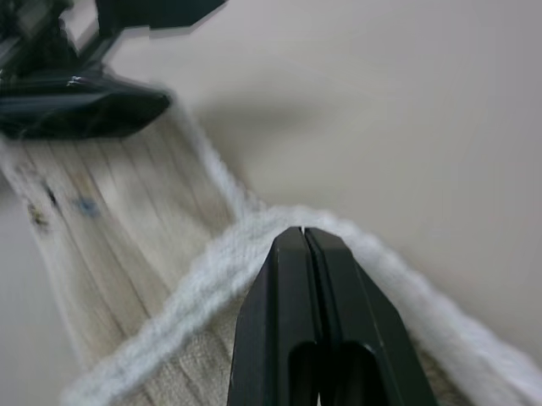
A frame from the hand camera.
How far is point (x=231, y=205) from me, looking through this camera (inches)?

roughly 6.5 inches

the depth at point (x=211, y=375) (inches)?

roughly 4.2 inches

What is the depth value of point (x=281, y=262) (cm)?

roughly 7.1 centimetres

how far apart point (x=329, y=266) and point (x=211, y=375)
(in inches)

roughly 2.5 inches

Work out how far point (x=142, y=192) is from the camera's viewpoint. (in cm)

roughly 17.1 centimetres

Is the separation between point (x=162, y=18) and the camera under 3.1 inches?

no

